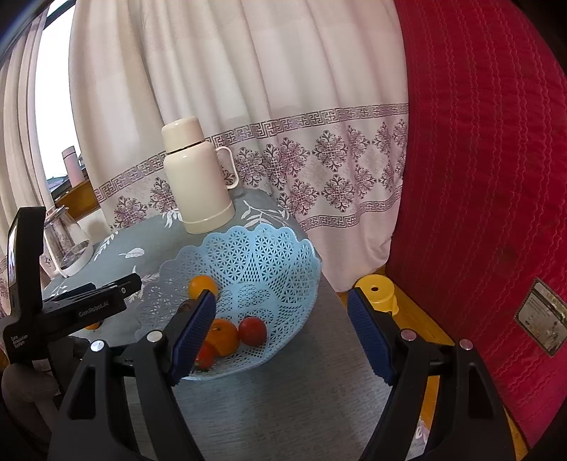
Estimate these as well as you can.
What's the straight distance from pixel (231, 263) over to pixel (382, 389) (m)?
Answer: roughly 0.245 meters
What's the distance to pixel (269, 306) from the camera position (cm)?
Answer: roughly 24.1 centimeters
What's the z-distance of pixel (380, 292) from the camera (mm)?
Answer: roughly 906 millimeters
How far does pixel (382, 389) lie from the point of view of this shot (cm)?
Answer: roughly 12.8 centimeters
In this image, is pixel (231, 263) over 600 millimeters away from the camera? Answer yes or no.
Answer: no
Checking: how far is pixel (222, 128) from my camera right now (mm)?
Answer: roughly 605 millimeters
